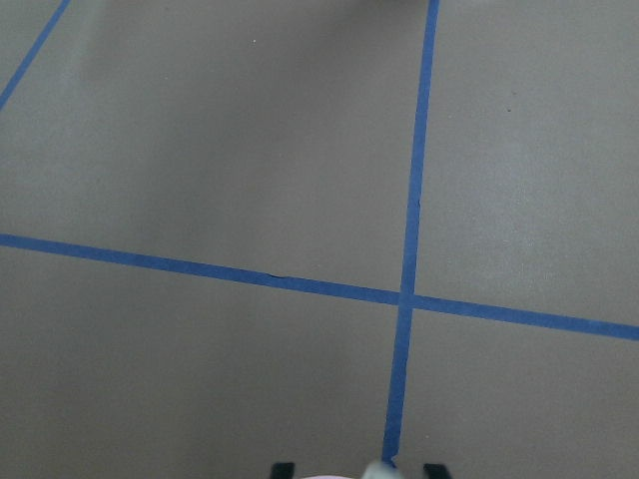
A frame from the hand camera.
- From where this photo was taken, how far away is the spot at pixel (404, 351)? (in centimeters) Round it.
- Roughly 31 centimeters.
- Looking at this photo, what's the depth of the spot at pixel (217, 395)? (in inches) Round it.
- About 12 inches.
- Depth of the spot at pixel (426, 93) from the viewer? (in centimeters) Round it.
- 42 centimeters or so.
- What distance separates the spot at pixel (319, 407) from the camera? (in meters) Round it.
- The spot at pixel (319, 407) sits about 0.30 meters away.
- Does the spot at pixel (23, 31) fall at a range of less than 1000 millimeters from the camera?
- yes
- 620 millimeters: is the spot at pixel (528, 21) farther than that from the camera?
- no
